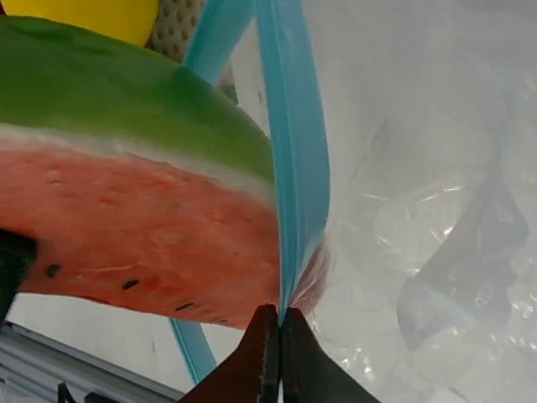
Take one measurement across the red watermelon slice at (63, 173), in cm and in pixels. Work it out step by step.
Physical size ≈ 6.0 cm
Edges: (43, 293), (88, 33)
Apparent size = √((88 - 43)² + (293 - 33)²) = 264 px
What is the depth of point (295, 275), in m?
0.13
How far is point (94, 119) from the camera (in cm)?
9.5
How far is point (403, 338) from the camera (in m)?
0.33
